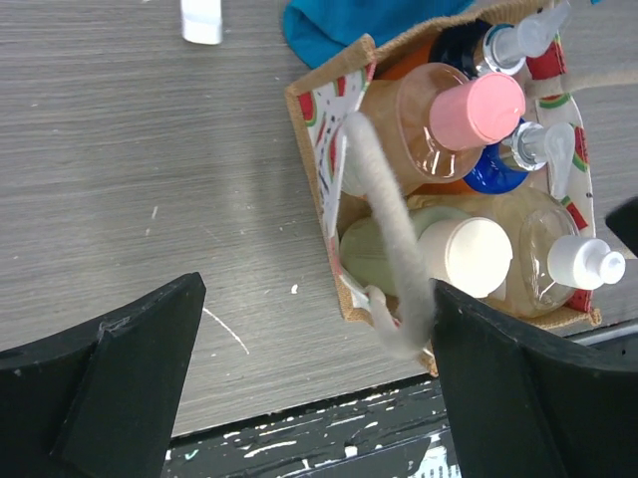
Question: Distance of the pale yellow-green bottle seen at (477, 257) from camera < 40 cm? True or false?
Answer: true

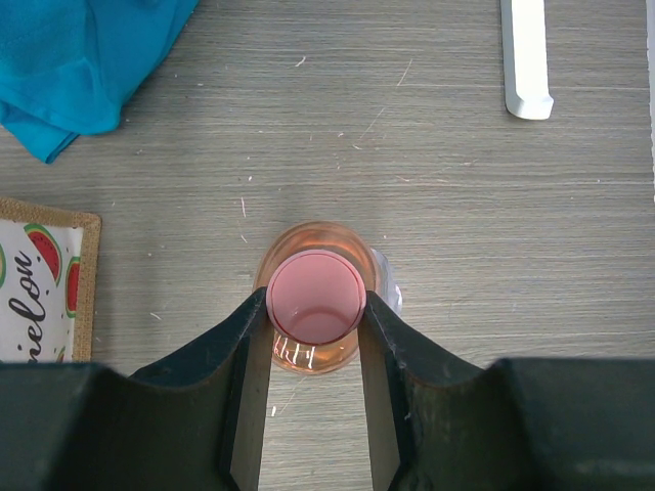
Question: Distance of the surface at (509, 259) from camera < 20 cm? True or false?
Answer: false

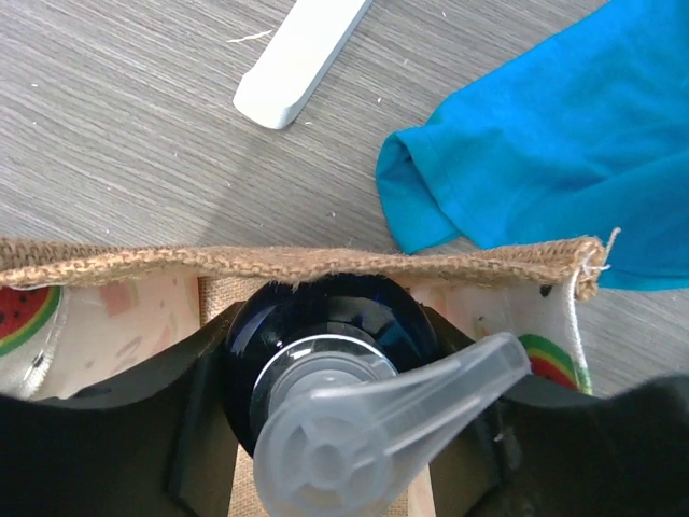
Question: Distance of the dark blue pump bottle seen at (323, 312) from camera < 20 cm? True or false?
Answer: true

